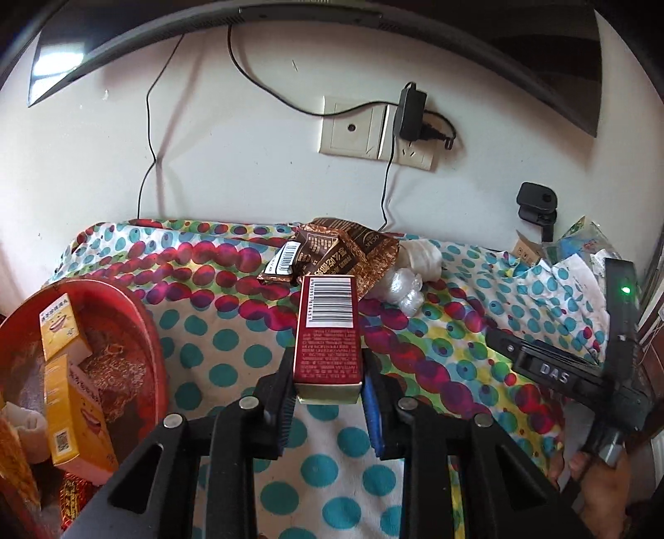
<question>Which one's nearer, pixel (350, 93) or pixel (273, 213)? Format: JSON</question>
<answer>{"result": "pixel (350, 93)"}</answer>
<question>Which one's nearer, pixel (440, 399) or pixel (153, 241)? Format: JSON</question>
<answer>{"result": "pixel (440, 399)"}</answer>
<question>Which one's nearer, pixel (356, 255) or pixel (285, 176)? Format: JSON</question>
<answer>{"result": "pixel (356, 255)"}</answer>
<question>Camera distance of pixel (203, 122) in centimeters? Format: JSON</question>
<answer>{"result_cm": 27.9}</answer>
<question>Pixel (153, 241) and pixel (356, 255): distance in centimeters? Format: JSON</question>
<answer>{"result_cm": 28.8}</answer>
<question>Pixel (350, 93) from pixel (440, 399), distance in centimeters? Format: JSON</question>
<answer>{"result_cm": 37.3}</answer>
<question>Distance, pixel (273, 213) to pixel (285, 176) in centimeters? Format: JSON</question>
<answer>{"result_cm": 6.4}</answer>
